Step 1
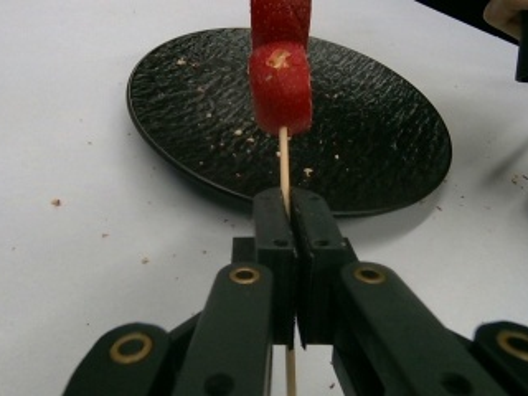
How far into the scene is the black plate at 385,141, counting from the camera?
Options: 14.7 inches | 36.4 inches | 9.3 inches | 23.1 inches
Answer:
9.3 inches
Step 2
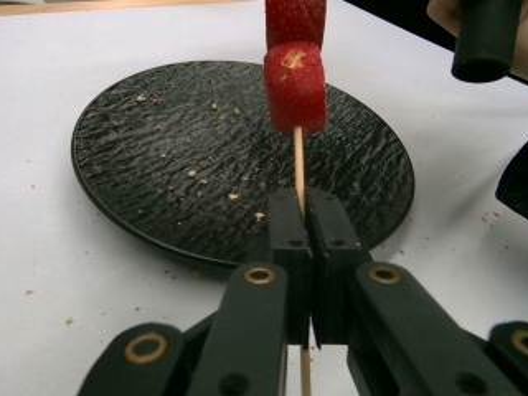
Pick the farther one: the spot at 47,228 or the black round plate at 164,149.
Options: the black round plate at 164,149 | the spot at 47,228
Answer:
the black round plate at 164,149
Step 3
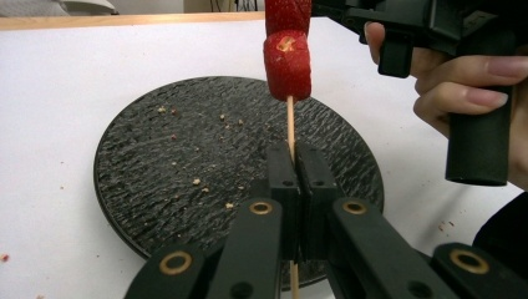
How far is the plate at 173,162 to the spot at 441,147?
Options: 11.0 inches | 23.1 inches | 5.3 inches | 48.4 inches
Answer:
11.0 inches
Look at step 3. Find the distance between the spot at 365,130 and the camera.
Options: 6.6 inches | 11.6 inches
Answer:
11.6 inches
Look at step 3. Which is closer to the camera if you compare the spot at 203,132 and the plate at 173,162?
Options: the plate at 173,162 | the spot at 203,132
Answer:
the plate at 173,162
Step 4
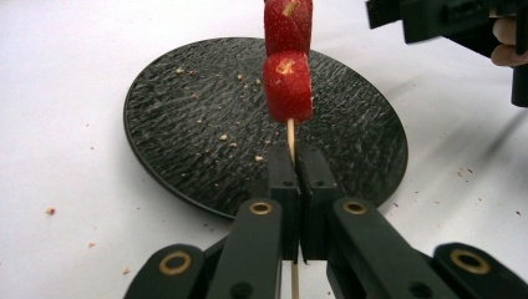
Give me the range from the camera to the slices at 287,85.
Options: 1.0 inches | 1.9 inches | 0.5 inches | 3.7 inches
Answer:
3.7 inches
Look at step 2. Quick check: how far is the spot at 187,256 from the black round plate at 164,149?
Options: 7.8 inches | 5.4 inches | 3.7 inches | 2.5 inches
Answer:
3.7 inches
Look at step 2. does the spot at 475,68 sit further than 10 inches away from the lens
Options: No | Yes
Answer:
No
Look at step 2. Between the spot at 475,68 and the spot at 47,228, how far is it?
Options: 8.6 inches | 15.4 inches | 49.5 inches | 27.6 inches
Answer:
8.6 inches
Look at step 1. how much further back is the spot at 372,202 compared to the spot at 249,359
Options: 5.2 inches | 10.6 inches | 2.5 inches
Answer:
5.2 inches
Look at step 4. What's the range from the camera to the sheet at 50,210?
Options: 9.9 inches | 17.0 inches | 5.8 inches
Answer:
5.8 inches
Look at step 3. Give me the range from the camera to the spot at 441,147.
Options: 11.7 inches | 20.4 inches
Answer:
11.7 inches
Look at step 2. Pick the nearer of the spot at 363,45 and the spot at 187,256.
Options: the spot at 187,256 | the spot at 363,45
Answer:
the spot at 187,256
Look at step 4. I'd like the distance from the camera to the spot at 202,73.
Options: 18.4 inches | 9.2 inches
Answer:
9.2 inches
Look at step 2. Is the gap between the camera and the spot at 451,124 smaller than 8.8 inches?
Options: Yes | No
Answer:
No
